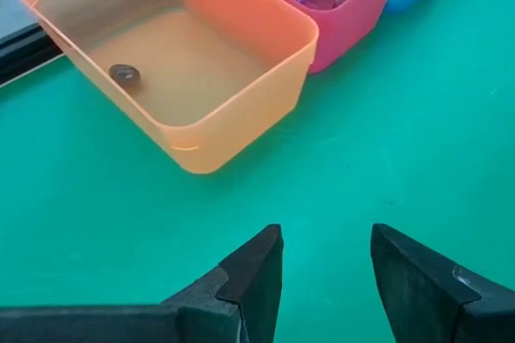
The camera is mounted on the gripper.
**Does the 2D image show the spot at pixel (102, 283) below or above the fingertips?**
below

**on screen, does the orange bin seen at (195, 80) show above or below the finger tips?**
above

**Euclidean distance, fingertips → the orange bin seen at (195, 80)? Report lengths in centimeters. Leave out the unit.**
21.9

